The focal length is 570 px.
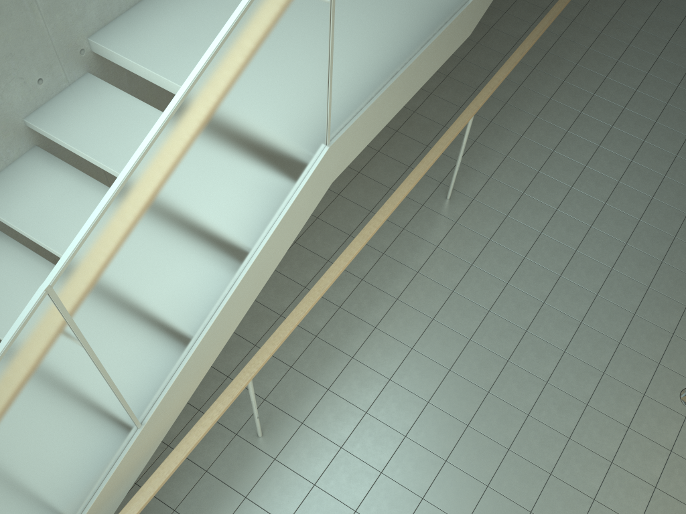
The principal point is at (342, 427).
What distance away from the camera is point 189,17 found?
3.22 m

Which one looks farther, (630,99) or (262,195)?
(630,99)

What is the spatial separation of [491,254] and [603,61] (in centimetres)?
295

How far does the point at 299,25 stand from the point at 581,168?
3.92 metres

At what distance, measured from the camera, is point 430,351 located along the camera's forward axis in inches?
167

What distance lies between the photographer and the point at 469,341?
169 inches

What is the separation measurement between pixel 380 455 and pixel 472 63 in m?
4.34

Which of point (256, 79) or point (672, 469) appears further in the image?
point (672, 469)

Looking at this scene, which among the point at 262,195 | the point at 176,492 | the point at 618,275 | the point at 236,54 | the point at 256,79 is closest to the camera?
the point at 236,54

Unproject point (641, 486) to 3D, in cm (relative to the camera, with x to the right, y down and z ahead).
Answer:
(204, 41, 389)

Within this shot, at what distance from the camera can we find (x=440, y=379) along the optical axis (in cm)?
415

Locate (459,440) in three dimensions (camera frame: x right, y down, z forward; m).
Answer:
(0.81, 0.09, 3.96)

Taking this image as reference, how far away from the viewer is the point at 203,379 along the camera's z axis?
4.05 metres

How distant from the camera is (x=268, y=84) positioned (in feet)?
6.94

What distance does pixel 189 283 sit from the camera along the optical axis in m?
2.37

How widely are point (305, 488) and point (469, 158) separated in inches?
134

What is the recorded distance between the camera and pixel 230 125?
2053 millimetres

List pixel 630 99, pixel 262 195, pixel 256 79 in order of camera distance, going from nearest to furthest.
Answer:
pixel 256 79 → pixel 262 195 → pixel 630 99

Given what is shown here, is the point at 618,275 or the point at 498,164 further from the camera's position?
the point at 498,164

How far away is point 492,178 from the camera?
5.02 meters

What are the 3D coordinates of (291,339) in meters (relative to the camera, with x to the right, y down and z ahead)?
(-0.38, -0.65, 4.22)

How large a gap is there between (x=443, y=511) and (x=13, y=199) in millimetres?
3064

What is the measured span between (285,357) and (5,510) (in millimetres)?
2348
